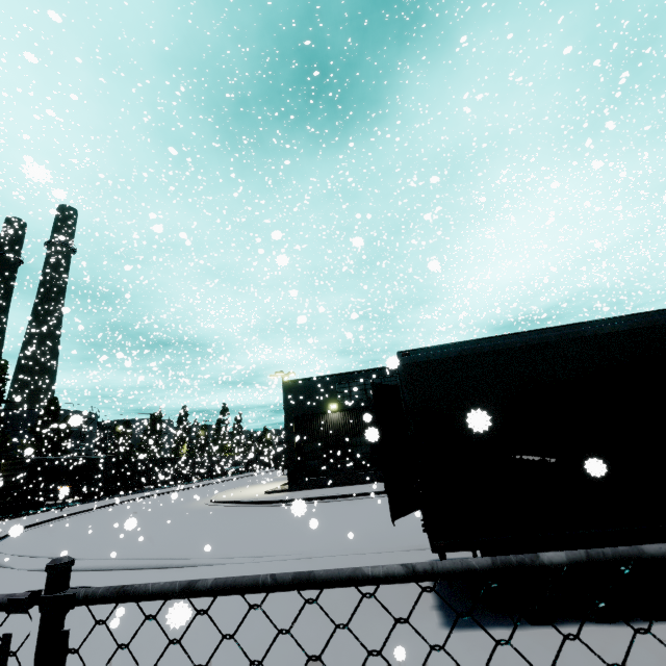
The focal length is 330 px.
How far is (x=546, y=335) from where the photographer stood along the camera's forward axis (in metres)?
5.09

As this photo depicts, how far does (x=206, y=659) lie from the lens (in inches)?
164

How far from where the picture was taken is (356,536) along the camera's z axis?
10.4 metres

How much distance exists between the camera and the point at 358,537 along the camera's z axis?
10.3 meters

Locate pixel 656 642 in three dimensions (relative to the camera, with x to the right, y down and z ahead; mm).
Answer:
(3419, 3276, 3523)

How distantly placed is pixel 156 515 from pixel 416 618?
877 inches

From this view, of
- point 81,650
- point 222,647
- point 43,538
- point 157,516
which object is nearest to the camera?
point 222,647

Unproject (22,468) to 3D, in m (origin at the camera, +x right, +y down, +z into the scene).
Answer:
(-29.31, 12.81, 31.42)

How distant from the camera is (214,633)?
15.7 feet

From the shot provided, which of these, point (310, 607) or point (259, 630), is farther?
point (310, 607)

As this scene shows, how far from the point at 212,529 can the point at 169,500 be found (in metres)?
21.4

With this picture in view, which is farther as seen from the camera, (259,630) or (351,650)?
(259,630)

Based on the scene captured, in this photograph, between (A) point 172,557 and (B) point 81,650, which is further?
(A) point 172,557

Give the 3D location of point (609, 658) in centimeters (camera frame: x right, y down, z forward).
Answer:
(279, 329, 337)

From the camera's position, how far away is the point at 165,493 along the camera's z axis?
39344mm

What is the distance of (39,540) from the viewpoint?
16828 millimetres

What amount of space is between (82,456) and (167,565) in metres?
38.4

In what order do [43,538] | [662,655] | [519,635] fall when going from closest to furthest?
[662,655], [519,635], [43,538]

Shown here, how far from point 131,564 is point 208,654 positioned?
246 inches

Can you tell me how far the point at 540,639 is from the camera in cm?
379

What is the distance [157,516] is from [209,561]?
15740 mm

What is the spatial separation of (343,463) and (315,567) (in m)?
17.0

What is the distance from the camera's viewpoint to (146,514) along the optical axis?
74.0ft
